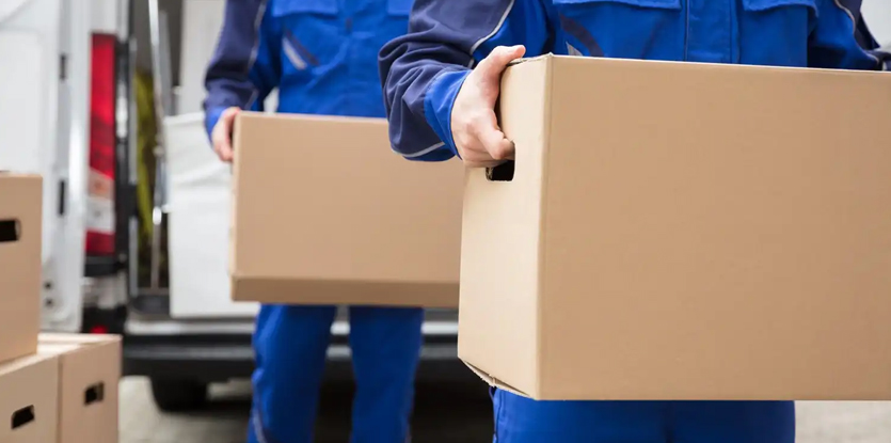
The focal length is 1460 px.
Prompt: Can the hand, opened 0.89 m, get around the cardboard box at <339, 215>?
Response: yep

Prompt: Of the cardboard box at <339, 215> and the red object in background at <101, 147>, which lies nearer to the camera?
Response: Of the cardboard box at <339, 215> and the red object in background at <101, 147>, the one in front from the camera's view is the cardboard box.

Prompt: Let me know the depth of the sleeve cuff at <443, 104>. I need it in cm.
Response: Relative to the camera, the sleeve cuff at <443, 104> sits at a depth of 213.2 cm.

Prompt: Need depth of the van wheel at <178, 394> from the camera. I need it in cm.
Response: The depth of the van wheel at <178, 394> is 475.8 cm.

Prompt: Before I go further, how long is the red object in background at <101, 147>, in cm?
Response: Lengthwise, the red object in background at <101, 147> comes in at around 59.6 cm.

